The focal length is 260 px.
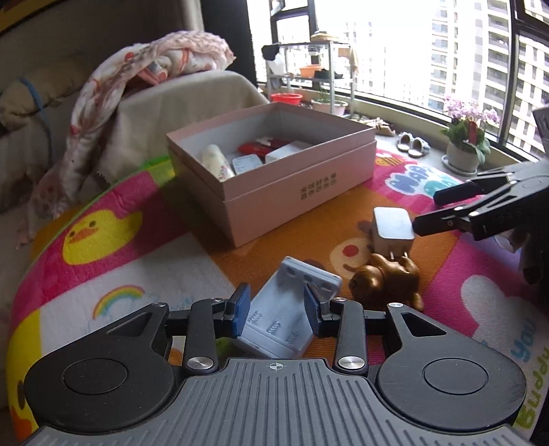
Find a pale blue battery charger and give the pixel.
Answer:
[285, 319]

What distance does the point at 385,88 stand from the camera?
2067 millimetres

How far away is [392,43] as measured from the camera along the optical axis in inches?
69.91

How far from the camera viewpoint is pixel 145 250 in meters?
0.239

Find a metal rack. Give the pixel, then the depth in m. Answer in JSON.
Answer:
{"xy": [323, 69], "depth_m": 1.982}

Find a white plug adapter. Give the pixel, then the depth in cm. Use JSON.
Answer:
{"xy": [393, 230], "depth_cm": 20.3}

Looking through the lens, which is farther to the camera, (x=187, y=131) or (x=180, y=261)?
(x=187, y=131)

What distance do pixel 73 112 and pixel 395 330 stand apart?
581 mm

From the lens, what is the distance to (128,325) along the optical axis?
0.074 metres

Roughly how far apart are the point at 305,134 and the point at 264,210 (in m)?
0.207

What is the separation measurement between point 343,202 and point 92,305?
0.276 meters

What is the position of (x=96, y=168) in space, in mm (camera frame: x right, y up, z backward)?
(-295, 97, -344)

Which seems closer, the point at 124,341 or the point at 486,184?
the point at 124,341

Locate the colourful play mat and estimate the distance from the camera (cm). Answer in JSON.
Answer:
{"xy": [113, 274], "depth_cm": 21.2}

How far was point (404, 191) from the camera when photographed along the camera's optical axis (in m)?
0.282

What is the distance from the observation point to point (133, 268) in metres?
0.220

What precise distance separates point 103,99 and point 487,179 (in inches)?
23.23

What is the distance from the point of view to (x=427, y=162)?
1.499 m

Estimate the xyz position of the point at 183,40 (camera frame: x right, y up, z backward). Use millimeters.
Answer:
(-179, 365, -383)

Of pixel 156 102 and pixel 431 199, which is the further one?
pixel 156 102

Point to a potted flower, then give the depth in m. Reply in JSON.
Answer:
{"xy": [463, 137], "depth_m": 1.255}

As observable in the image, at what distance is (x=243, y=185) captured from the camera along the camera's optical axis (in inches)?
8.02

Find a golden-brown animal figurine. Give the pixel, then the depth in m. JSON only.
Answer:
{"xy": [388, 278], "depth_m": 0.161}
